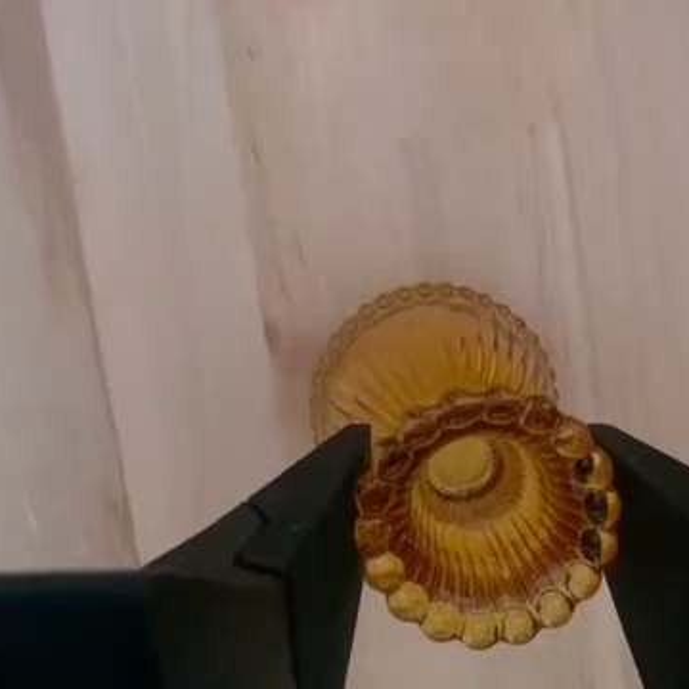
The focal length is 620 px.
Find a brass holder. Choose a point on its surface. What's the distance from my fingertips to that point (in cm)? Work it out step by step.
Where the fingertips would meet: at (481, 459), depth: about 11.0 cm
Brass holder: at (485, 494), depth: about 10.3 cm
Forward = object depth - fingertip depth = 10.3 - 11.0 = -0.7 cm
Right of the fingertips: about 0.0 cm
Down from the fingertips: about 0.5 cm
Straight-line distance = sqrt(forward^2 + right^2 + down^2) = sqrt((-0.7)^2 + 0.0^2 + 0.5^2) = 0.9 cm
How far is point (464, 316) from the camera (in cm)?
16.8
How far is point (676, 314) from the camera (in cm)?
19.1
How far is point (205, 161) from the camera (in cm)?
17.5
